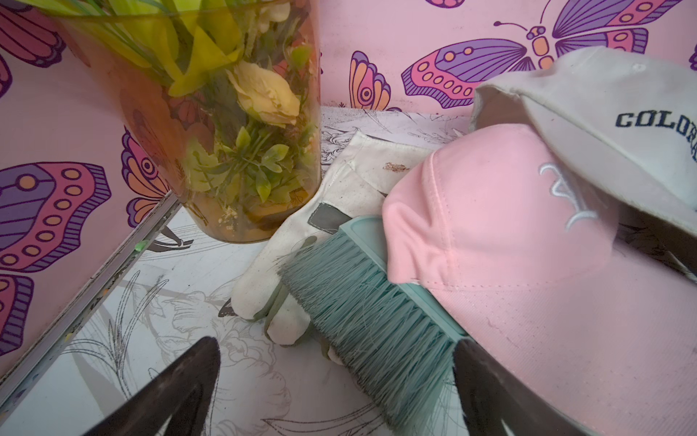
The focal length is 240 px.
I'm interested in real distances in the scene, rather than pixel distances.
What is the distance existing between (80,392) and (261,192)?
0.551 feet

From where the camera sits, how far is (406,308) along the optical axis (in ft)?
0.549

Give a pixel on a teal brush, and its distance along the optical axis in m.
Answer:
(362, 310), 0.164 m

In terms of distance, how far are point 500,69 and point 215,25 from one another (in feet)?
1.284

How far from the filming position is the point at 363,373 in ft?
0.459

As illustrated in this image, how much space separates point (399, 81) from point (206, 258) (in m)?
0.362

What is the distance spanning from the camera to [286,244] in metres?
0.204

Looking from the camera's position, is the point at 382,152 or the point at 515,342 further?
the point at 382,152

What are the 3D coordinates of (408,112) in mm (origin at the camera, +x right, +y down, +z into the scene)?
(123, -161, 417)

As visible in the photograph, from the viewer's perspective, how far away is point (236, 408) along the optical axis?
15.0cm

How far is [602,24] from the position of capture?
11.94 inches

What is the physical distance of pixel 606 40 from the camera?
31.2 cm

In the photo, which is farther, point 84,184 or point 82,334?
point 84,184

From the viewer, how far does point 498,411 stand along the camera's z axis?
0.234 ft

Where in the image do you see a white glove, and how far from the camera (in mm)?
(339, 181), 265 mm

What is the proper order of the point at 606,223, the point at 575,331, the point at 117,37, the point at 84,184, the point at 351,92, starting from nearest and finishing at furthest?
the point at 117,37, the point at 575,331, the point at 606,223, the point at 84,184, the point at 351,92

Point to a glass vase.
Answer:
(226, 150)

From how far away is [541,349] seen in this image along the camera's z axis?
141mm

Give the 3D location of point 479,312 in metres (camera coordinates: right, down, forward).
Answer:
(0.091, 0.059, 0.155)

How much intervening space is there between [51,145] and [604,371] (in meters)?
0.428
